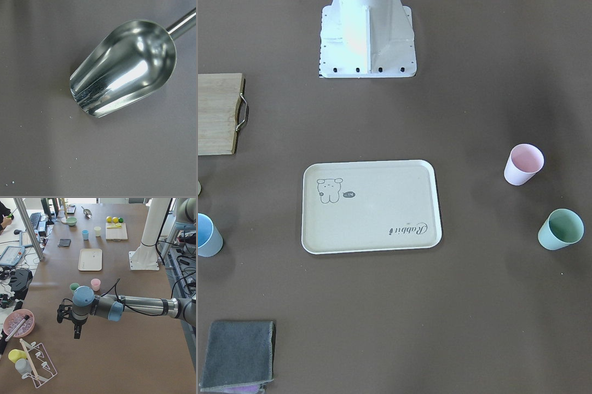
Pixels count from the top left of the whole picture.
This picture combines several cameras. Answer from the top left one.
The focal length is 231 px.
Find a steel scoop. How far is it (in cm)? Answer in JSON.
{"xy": [125, 68], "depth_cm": 31.2}
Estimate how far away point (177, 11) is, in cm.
33.3
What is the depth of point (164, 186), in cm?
34.9
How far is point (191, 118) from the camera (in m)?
0.342
